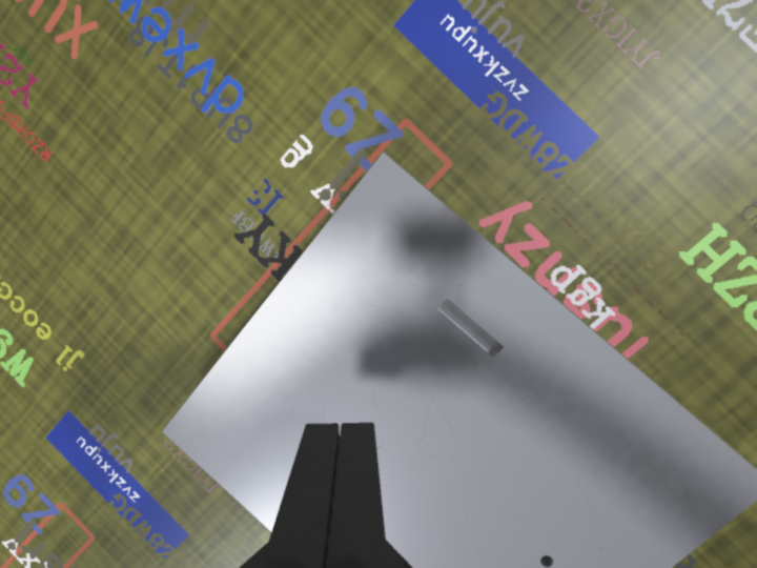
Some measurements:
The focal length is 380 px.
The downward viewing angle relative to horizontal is 79°.
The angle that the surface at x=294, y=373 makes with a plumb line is 90°.
